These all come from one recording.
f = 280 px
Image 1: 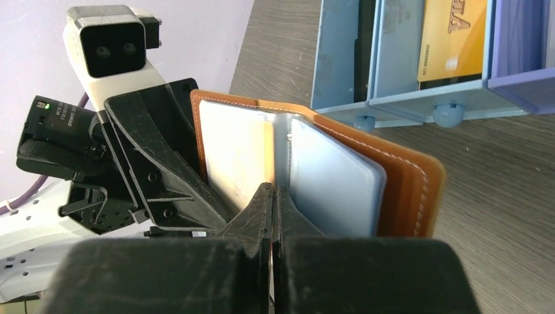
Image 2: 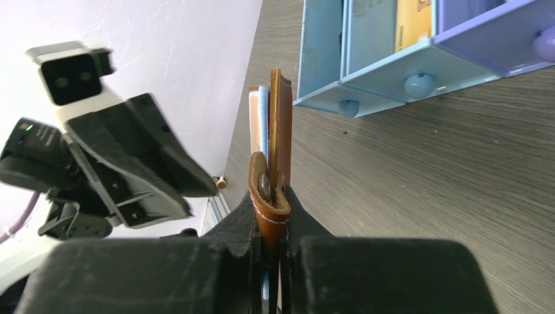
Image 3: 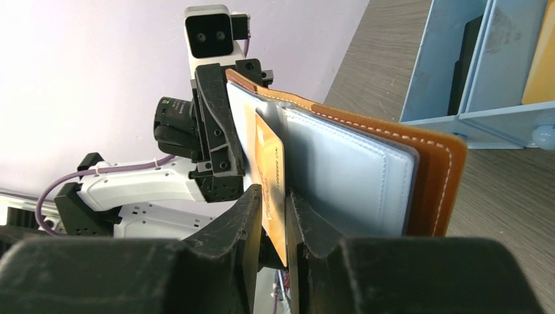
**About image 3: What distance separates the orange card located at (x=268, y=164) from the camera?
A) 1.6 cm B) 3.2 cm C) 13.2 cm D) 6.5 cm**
C)

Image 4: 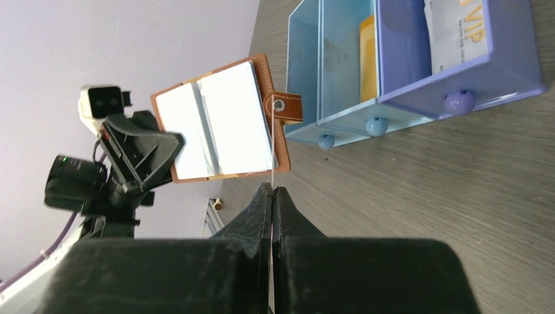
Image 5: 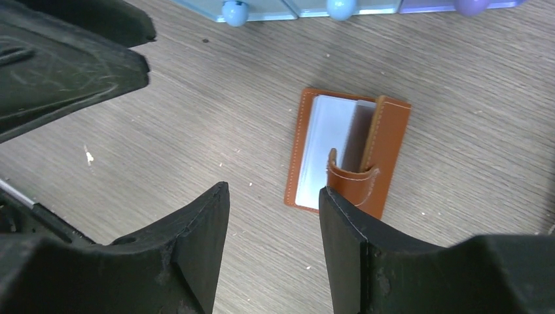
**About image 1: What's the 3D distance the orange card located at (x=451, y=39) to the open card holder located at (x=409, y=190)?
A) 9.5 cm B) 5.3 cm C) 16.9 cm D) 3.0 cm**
C)

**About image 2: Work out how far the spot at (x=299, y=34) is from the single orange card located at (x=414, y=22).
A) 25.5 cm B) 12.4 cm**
A)

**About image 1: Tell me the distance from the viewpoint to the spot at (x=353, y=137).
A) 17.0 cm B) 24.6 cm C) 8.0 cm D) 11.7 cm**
D)

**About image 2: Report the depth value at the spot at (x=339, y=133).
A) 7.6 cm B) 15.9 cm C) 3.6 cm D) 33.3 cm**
D)

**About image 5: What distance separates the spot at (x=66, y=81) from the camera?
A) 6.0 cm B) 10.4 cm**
B)

